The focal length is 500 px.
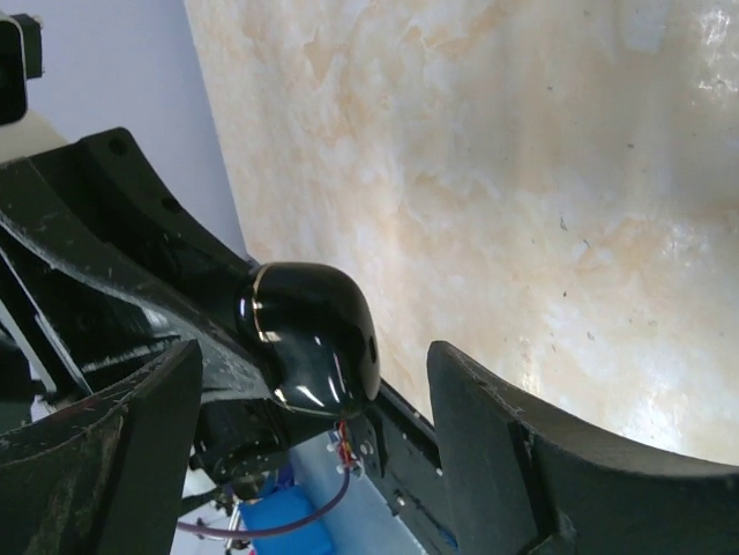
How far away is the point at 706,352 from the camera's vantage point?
0.17 m

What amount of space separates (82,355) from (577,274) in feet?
0.62

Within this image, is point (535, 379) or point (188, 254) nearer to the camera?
point (188, 254)

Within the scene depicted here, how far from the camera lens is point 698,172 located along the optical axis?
0.492ft

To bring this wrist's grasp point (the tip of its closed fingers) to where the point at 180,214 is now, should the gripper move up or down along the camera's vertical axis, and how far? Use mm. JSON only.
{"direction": "up", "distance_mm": 47}

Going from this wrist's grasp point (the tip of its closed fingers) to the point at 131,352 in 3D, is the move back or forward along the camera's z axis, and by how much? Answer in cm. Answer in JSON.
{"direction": "forward", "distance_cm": 2.4}

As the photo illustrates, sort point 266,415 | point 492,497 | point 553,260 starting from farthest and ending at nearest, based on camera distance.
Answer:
point 266,415 → point 553,260 → point 492,497

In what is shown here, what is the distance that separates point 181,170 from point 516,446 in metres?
0.66

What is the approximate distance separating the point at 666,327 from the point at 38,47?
255 millimetres

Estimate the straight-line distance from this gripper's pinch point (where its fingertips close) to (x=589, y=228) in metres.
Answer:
0.11

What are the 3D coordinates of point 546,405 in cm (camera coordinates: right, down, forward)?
(3.4, 2.5, 10.0)

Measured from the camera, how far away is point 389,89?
0.871 feet

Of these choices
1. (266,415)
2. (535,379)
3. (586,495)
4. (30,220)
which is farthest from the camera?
(266,415)

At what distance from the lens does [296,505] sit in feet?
2.76

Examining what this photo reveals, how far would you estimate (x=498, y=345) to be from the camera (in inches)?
10.23

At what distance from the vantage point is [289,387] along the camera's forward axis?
15.2 cm

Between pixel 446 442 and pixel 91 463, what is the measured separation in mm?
86

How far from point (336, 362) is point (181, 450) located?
1.90 inches

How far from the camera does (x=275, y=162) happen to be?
46.2 cm

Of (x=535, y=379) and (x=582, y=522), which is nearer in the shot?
(x=582, y=522)

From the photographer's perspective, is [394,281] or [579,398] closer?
[579,398]

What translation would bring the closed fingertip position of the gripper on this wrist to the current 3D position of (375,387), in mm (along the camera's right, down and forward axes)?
(18, 13, 11)

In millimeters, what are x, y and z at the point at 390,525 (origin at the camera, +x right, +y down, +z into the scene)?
(21, 252, 508)

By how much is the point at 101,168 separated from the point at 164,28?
50.8 centimetres

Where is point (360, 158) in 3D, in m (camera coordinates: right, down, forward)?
(-0.006, -0.075, 0.319)

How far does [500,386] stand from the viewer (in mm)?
109

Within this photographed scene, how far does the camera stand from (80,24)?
21.64 inches
